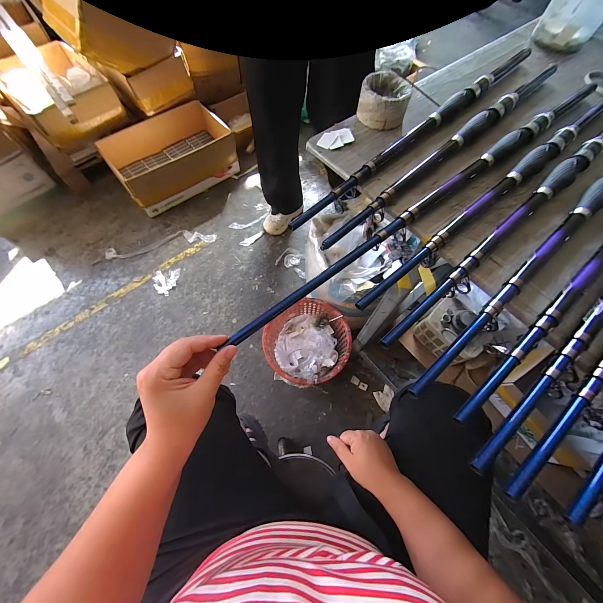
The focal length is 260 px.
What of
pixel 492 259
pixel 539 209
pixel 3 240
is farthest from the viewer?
pixel 3 240

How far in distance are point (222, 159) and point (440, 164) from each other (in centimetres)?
129.4

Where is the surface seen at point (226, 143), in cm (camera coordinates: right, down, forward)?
(-39.0, -82.1, 137.0)

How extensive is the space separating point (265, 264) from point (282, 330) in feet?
1.416

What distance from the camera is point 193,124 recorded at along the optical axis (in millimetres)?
1485

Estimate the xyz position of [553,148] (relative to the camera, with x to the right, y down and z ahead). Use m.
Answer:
(0.387, -0.236, 0.405)

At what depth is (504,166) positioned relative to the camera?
1.322 ft

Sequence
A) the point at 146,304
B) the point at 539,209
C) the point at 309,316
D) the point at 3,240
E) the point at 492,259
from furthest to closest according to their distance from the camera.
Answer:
1. the point at 3,240
2. the point at 146,304
3. the point at 309,316
4. the point at 539,209
5. the point at 492,259

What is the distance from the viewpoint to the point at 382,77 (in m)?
0.446

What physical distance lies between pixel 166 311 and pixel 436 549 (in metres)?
1.179

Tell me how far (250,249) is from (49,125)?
1.009 meters

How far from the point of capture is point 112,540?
9.11 inches

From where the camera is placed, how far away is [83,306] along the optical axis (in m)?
1.167

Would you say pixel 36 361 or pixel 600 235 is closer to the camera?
pixel 600 235

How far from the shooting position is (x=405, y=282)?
0.509 m

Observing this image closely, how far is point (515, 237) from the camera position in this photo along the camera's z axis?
36.3 centimetres

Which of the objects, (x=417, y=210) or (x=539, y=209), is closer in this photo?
(x=417, y=210)

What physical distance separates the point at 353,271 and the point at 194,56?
4.885 feet

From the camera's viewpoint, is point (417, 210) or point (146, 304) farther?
point (146, 304)

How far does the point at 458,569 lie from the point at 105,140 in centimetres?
185.9

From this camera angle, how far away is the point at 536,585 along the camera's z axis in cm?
80.2

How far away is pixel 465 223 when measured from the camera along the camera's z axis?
360 millimetres

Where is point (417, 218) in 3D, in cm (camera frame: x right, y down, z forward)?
(16.0, -11.4, 36.3)
